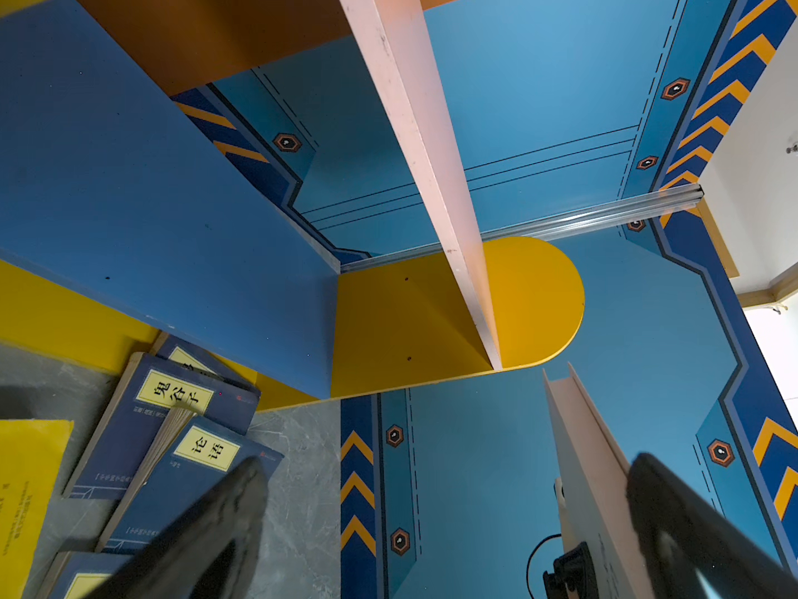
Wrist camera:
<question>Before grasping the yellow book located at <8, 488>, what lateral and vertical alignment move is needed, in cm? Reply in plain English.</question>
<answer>Slide 33.6 cm left and 18.6 cm down.</answer>
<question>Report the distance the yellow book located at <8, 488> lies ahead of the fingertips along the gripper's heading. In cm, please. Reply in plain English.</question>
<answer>About 12.7 cm, forward only.</answer>
